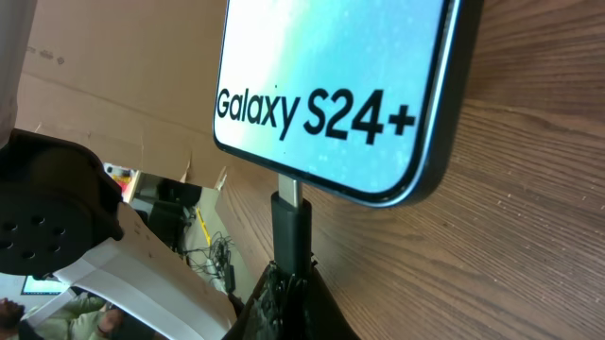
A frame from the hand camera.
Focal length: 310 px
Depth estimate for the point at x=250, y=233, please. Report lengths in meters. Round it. 0.69 meters.
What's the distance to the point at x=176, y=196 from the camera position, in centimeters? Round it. 329 centimeters.
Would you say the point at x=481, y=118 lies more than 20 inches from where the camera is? No.
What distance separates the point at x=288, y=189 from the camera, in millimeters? 81 millimeters.
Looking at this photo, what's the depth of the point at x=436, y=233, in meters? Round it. 0.34 meters.
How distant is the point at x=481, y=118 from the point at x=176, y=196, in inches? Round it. 132 inches.
